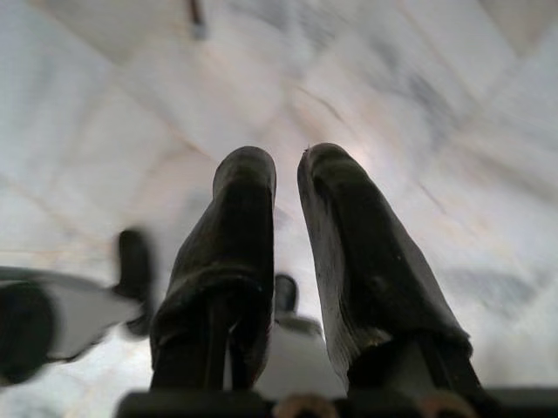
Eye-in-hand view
Q1. The surface at (287, 80): more than 36 inches from the lens or not?
A1. Nope

Q2. The surface at (417, 217): more than 42 inches from the lens or not?
A2. Nope

Q3. The surface at (52, 184): more than 10 inches from the lens or not?
A3. Yep

Q4. The surface at (156, 225): more than 10 inches from the lens or not?
A4. Yep

Q5. The surface at (254, 150): more than 5 inches from the lens or not?
A5. Nope

Q6. The surface at (103, 240): more than 10 inches from the lens or not?
A6. Yep

Q7. does the camera sit more than 60 inches from the surface at (432, 188)
A7. Nope

Q8. What is the Euclidean distance between the surface at (254, 150) and the surface at (103, 240)? Say it as you would aloud.
A8. Twenty-four inches

